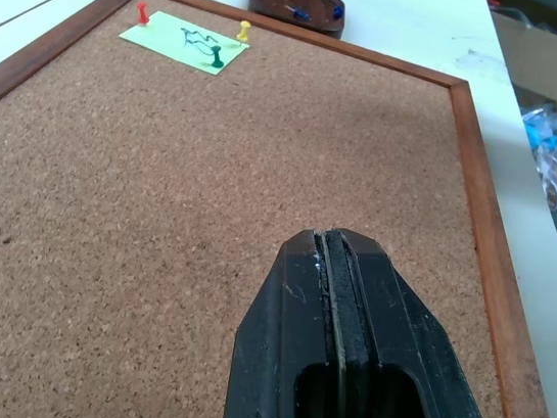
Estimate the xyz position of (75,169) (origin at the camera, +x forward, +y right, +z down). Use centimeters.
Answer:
(19.0, -9.5, -1.9)

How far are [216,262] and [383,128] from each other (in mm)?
163

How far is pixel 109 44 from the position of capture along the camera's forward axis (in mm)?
271

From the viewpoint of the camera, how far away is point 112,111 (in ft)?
0.735

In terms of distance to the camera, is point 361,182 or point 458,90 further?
point 458,90

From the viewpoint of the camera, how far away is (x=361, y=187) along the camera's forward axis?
0.742 feet

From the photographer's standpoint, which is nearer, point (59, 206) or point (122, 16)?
point (59, 206)

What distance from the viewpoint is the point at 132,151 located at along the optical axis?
0.206 m

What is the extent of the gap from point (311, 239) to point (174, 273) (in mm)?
93

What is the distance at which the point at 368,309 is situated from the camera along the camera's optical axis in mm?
65

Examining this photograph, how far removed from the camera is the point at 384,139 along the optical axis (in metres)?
0.266

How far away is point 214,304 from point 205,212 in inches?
1.86

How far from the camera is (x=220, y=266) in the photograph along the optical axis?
17.0 centimetres

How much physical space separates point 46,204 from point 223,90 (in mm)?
130

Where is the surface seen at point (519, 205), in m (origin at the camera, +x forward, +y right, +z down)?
(0.262, 0.159, -0.002)

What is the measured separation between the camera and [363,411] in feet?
0.197

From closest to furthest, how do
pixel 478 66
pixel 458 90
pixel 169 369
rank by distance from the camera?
pixel 169 369, pixel 458 90, pixel 478 66

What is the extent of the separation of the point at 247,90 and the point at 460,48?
0.924 feet

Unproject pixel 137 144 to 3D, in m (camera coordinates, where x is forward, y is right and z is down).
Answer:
(0.210, -0.073, -0.033)

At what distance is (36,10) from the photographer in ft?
0.997

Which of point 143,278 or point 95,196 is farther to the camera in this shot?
point 95,196

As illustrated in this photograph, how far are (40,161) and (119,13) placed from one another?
16.7 centimetres

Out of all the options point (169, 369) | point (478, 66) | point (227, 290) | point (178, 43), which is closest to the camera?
point (169, 369)
